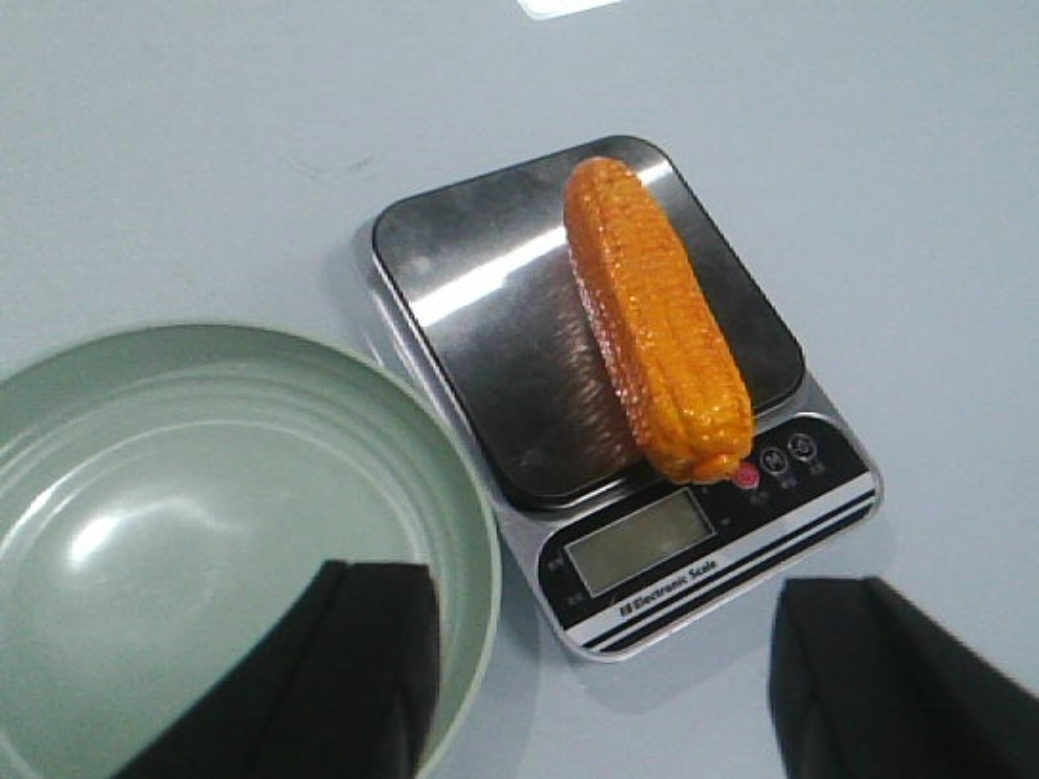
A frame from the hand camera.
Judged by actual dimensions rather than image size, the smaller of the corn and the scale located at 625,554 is the corn.
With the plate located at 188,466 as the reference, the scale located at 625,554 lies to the right in the picture.
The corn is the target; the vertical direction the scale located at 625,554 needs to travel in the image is up.
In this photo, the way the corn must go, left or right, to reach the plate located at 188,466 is left.
